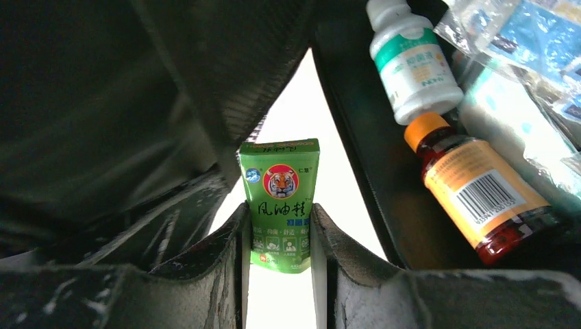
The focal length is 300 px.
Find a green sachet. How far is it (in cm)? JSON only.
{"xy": [279, 164], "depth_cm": 12.4}
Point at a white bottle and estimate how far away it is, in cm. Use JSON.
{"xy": [422, 89], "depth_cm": 19.5}
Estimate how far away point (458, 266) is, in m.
0.193
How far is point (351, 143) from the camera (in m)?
0.225
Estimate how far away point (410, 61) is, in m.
0.198
